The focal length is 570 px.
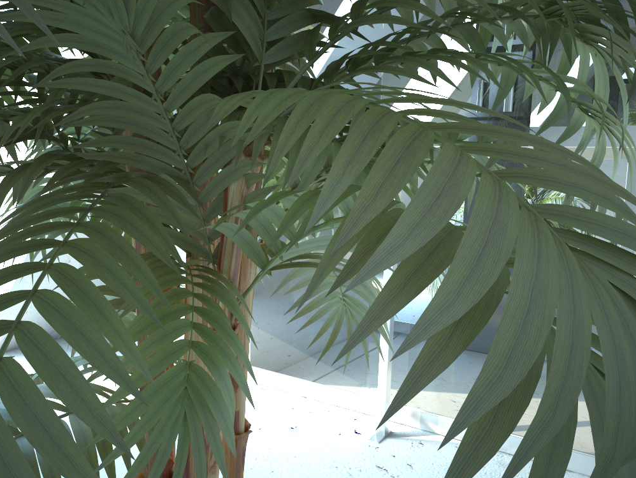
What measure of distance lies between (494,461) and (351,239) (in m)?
1.52

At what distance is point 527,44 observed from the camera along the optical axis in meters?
0.59

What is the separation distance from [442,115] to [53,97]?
361mm

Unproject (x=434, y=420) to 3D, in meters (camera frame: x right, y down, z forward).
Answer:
(0.36, 0.56, 1.73)

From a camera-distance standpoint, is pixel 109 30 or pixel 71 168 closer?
pixel 109 30

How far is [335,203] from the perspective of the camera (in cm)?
29

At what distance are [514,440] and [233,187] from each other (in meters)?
1.42

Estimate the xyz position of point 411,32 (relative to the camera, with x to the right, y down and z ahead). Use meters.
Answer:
(0.08, -0.17, 0.47)

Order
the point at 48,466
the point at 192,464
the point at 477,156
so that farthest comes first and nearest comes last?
1. the point at 192,464
2. the point at 477,156
3. the point at 48,466

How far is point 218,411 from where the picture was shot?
40cm

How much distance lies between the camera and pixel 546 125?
24.9 inches

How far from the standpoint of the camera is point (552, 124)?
0.63 meters

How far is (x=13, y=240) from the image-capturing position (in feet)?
1.31

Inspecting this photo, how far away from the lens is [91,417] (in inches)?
11.6

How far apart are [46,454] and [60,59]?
0.41 metres

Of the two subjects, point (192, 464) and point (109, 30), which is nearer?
point (109, 30)

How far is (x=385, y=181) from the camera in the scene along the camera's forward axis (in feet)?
0.68

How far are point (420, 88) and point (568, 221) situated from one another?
1558mm

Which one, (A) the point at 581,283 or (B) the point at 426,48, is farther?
(B) the point at 426,48

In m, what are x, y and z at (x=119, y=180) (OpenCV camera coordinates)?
(-0.17, -0.05, 0.48)

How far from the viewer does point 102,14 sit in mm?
369

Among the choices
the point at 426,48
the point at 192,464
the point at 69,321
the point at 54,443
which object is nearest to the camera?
the point at 54,443

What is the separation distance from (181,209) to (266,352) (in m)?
1.61
